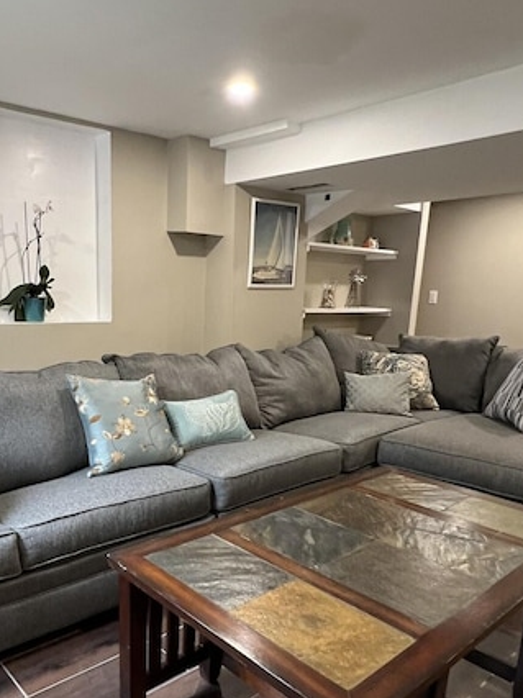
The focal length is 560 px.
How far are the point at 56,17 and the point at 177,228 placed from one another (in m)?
1.86

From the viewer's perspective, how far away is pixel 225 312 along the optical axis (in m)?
4.15

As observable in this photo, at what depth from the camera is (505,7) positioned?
2.22m

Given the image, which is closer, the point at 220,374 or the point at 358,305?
the point at 220,374

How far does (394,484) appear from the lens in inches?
88.9

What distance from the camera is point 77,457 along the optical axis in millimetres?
2312

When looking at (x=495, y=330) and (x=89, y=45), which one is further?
(x=495, y=330)

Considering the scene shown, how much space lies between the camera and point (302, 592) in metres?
1.35

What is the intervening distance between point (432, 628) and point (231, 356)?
2.23 metres

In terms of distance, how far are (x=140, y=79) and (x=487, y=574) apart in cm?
256

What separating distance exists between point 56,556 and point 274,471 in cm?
113

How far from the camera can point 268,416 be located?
3.31m

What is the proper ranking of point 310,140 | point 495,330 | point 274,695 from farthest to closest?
point 495,330
point 310,140
point 274,695

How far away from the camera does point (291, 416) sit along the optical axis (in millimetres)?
3441

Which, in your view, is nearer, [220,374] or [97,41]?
[97,41]

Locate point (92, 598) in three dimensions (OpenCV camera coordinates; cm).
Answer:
(-62, 91, 186)

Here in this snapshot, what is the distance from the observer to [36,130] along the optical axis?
3.42 m

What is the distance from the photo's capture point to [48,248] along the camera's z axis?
3521 mm

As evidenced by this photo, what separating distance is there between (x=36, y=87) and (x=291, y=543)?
258cm

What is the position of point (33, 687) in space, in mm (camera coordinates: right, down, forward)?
(-722, 1076, 1564)

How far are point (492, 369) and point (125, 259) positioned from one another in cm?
249

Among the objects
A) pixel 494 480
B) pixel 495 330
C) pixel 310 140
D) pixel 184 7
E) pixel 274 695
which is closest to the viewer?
pixel 274 695

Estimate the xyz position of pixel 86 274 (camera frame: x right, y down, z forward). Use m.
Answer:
(-1.20, -0.48, 3.73)
